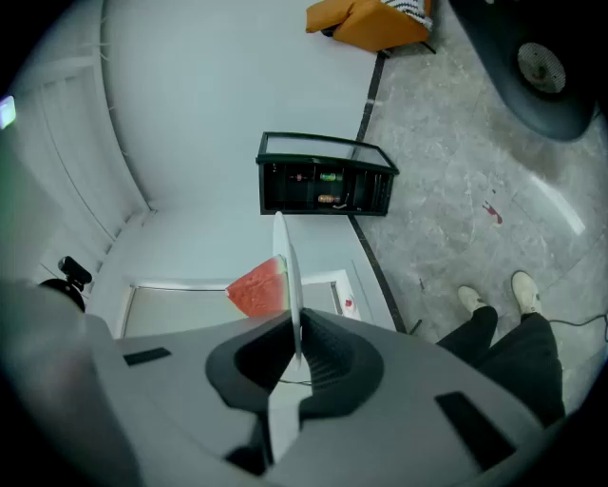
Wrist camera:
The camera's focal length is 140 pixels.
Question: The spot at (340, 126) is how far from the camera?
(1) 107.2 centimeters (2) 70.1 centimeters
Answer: (1)

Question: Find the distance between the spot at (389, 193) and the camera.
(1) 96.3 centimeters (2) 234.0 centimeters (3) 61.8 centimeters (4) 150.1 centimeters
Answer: (1)

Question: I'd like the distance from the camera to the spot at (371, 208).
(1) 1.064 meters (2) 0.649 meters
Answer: (1)

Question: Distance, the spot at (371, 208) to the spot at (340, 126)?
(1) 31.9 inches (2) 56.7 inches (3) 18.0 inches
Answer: (1)

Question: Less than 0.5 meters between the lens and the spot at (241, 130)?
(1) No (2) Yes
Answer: (1)

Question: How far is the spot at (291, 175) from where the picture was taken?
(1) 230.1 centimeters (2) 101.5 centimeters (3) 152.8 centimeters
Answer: (2)

